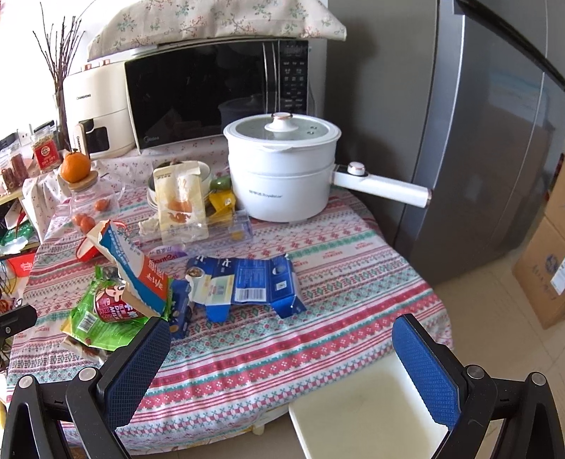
| lens-to-pixel <352, 83> distance | 683 millimeters. |
| larger camera distance pixel <335, 141> or pixel <172, 143> | Pixel <172, 143>. |
| camera depth of pixel <485, 329> | 643 millimeters. |
| nearer item, pixel <212, 421> vs pixel <478, 161> | Pixel <212, 421>. |
| depth reading for pixel <340, 175> | 511 millimeters. |
